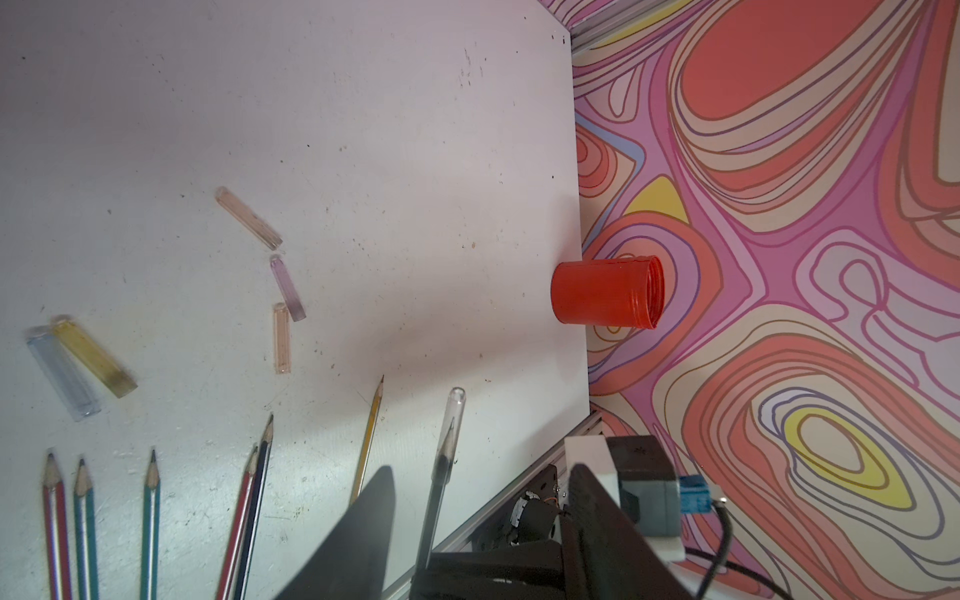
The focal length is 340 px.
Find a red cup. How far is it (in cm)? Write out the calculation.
Pixel: (605, 293)
Endpoints: (607, 259), (607, 326)
Span in the image = 326 - 259 = 67 px
Physical span: about 9.9 cm
Depth = focal length * physical span / span in the image = 340 * 9.9 / 67 = 50.2 cm
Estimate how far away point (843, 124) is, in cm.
45.5
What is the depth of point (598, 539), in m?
0.074
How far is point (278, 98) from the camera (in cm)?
26.7
